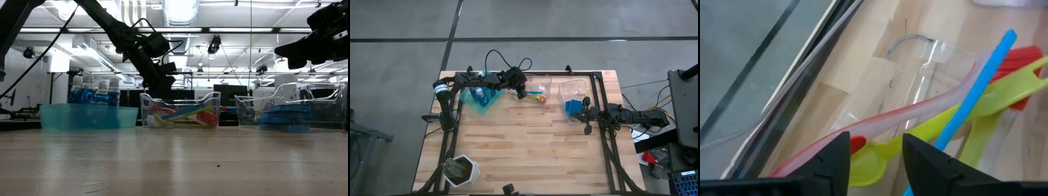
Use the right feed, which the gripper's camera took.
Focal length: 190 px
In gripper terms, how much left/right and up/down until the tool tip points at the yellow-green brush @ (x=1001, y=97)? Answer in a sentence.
Centering the claw on the yellow-green brush @ (x=1001, y=97) means moving it 3.7 inches to the right and 0.6 inches up.
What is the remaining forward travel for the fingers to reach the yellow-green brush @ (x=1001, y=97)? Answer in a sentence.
The yellow-green brush @ (x=1001, y=97) lies ahead of the gripper tips, along the gripper axis, by 1.5 inches.
